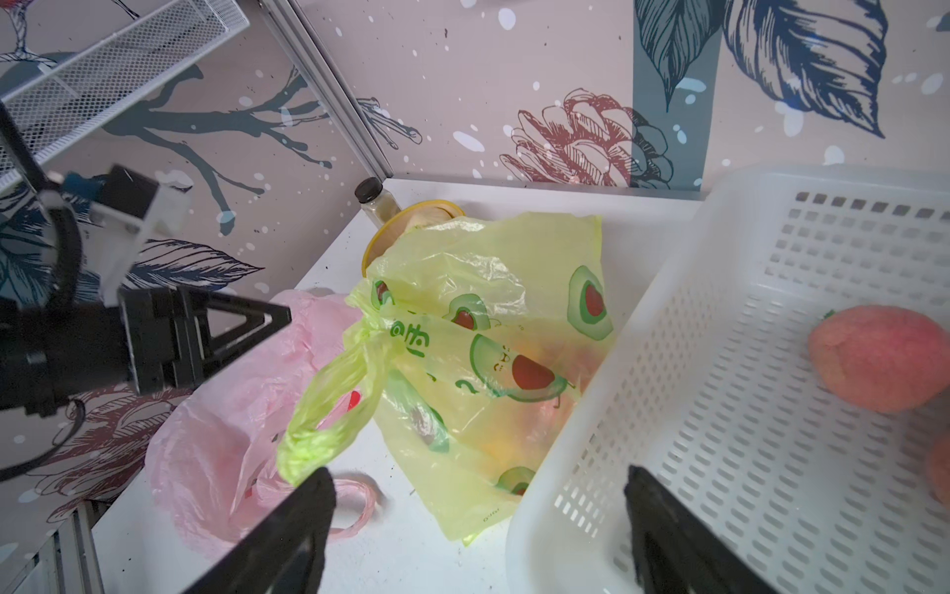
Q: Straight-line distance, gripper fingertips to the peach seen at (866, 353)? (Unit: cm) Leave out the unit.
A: 28.0
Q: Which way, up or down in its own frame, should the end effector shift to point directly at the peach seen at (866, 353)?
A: down
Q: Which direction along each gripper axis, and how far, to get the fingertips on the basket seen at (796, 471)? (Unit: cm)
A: right 22.7 / down 12.5 / forward 9.9
